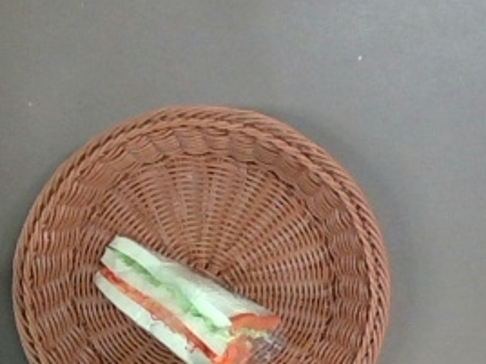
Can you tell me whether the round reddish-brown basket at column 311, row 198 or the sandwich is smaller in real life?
the sandwich

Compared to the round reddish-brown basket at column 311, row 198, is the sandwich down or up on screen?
down

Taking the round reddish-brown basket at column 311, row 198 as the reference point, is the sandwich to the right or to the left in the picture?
left

